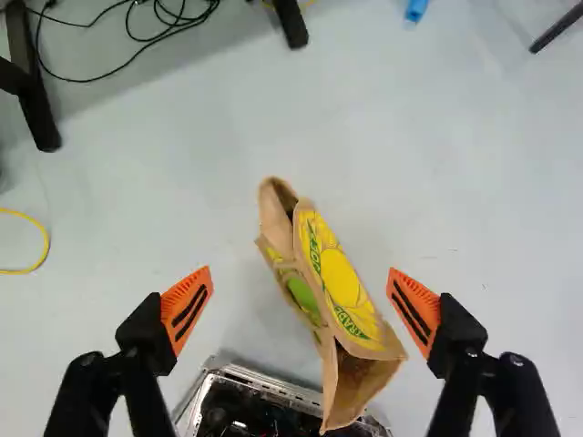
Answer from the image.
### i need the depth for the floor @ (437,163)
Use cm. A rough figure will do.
71 centimetres

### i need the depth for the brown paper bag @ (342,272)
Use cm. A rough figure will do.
60 centimetres

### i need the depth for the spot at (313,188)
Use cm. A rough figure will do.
71 centimetres

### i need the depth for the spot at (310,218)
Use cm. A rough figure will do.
56 centimetres

